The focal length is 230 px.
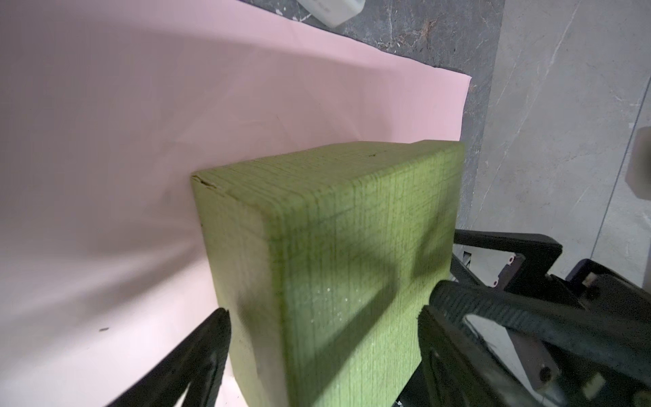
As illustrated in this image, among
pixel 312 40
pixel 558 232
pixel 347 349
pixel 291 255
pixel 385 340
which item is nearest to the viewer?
pixel 291 255

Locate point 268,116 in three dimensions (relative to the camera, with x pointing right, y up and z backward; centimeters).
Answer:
(-3.1, 4.0, -12.6)

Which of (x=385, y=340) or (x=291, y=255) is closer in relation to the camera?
(x=291, y=255)

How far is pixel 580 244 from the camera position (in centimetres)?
40.9

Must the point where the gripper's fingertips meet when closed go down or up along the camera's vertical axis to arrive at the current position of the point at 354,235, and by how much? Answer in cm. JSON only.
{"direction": "up", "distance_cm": 3.7}

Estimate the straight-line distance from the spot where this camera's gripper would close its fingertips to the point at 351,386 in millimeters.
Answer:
27

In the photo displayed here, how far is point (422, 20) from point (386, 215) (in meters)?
0.21

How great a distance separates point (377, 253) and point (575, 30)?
532 millimetres

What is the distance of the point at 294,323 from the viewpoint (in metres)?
0.07

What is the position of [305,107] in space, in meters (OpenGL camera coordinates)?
(-0.012, 0.050, -0.142)

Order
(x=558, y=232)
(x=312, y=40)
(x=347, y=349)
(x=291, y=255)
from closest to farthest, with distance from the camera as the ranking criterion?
(x=291, y=255), (x=347, y=349), (x=312, y=40), (x=558, y=232)

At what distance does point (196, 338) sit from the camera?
2.95 inches

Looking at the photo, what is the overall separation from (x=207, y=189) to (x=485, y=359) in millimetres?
105

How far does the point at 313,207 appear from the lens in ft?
0.21

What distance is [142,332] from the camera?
0.338 ft

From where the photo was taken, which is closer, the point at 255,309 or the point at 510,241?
the point at 255,309

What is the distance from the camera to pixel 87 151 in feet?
0.26

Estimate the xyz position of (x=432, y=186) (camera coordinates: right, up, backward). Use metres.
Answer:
(0.055, 0.003, -0.115)

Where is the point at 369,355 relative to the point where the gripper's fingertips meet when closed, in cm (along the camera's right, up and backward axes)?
(2.0, -1.6, -0.7)

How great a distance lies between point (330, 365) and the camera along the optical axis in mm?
82

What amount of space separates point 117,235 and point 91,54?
61 mm

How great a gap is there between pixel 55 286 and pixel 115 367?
4.3 cm

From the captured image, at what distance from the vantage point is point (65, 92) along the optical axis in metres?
0.07

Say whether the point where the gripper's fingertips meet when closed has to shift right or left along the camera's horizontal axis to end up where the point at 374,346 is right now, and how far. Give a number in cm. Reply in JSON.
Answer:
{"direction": "right", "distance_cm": 2.3}

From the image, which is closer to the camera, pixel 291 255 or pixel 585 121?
pixel 291 255

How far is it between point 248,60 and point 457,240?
175mm

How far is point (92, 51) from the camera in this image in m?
0.08
